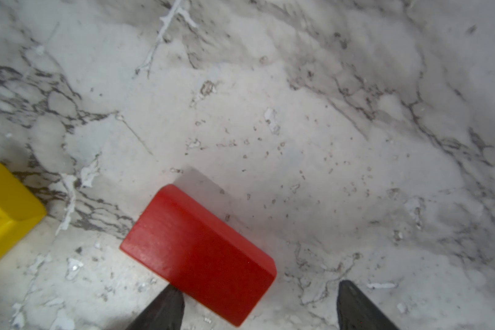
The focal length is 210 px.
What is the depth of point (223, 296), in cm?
8.8
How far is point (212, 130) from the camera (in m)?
0.096
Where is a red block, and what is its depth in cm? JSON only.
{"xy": [184, 244], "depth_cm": 8.5}
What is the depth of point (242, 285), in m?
0.088
